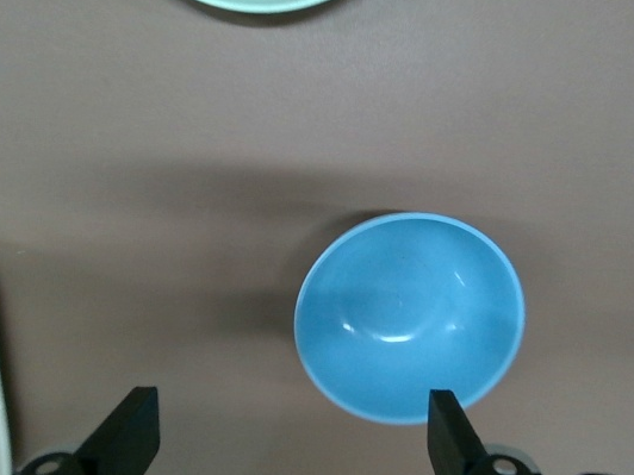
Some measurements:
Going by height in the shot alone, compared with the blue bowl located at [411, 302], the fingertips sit lower.
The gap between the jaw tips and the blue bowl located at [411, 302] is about 6.6 in.
